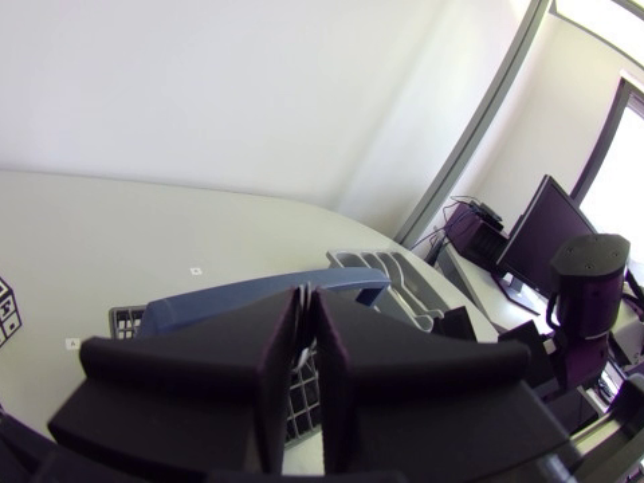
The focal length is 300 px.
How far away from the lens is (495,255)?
134.3 cm

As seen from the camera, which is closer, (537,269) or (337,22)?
(337,22)

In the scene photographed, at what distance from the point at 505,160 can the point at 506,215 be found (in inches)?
16.03

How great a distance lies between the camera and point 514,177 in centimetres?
186.9

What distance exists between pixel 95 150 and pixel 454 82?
122.0 cm

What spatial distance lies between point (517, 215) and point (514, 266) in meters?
0.959

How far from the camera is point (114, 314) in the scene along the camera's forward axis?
199mm

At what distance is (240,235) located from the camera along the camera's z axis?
1.953 ft

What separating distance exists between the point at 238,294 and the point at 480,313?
0.960 meters

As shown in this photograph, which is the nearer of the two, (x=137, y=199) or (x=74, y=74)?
(x=74, y=74)

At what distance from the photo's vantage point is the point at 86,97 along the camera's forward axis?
1.238ft

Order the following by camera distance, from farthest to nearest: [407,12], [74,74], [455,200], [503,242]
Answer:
[455,200], [503,242], [407,12], [74,74]

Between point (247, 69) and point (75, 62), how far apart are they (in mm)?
357

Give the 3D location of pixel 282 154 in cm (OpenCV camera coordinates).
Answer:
(-10.3, -22.7, 77.0)

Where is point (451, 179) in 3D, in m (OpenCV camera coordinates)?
(0.433, -0.200, 0.933)

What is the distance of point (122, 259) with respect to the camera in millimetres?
375

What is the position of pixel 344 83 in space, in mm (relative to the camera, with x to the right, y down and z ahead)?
(64, -417, 732)

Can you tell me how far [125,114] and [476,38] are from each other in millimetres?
1265

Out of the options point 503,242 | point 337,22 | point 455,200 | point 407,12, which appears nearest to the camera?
point 337,22

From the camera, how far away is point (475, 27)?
0.873 meters

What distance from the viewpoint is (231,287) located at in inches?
6.07

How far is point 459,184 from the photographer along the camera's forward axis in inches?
70.15

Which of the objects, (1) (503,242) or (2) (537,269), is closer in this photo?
(2) (537,269)
